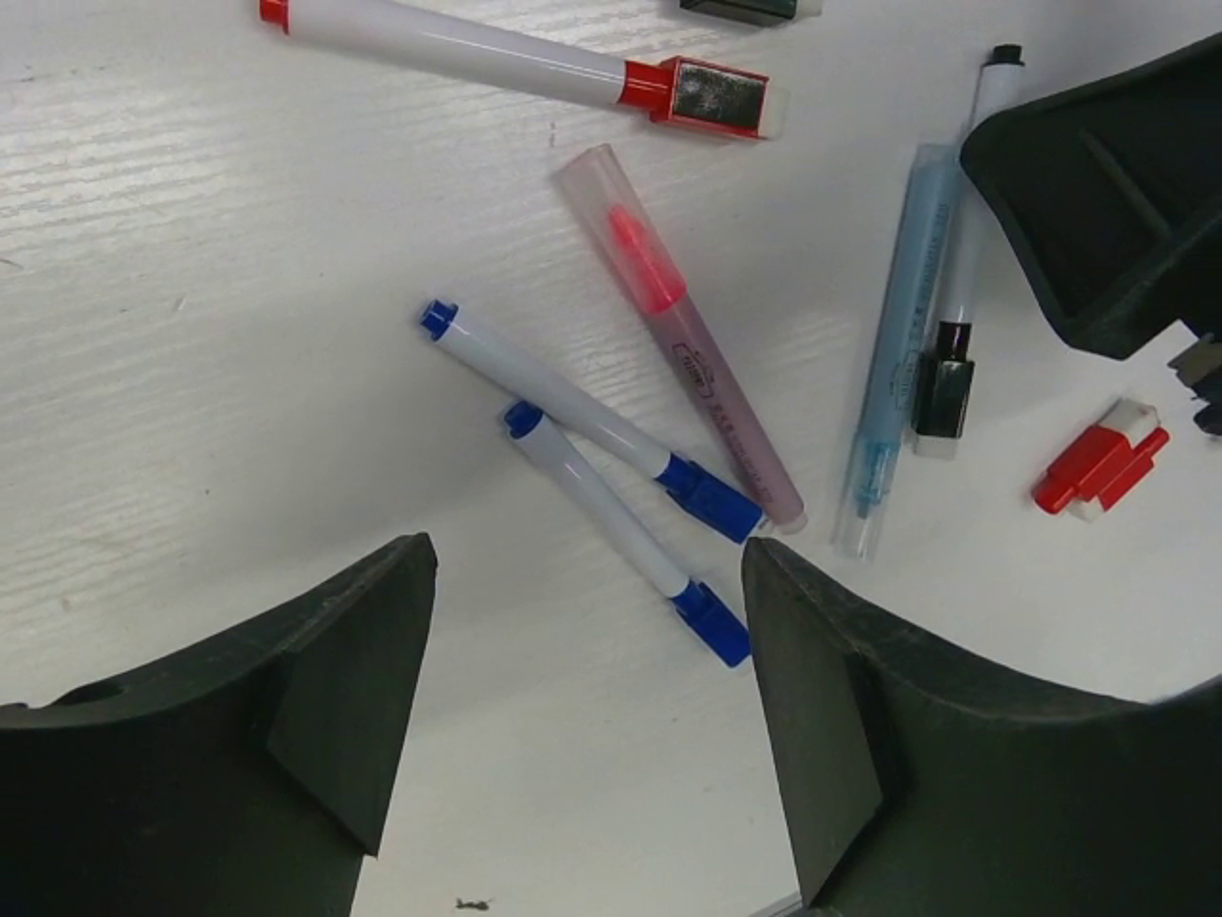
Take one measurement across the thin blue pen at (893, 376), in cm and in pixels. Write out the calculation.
Physical span ≈ 12.1 cm
Edges: (855, 555), (942, 146)
Span in pixels = √((942 - 855)² + (555 - 146)²) = 418 px
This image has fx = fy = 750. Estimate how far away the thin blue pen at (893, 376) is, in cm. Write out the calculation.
Distance = focal length · physical span / span in pixels = 750 · 12.1 / 418 = 21.7 cm
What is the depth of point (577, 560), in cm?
20.5
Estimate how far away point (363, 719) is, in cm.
10.8
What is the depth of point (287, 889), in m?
0.09
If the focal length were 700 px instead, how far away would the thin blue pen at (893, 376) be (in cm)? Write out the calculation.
Distance = focal length · physical span / span in pixels = 700 · 12.1 / 418 = 20.3 cm
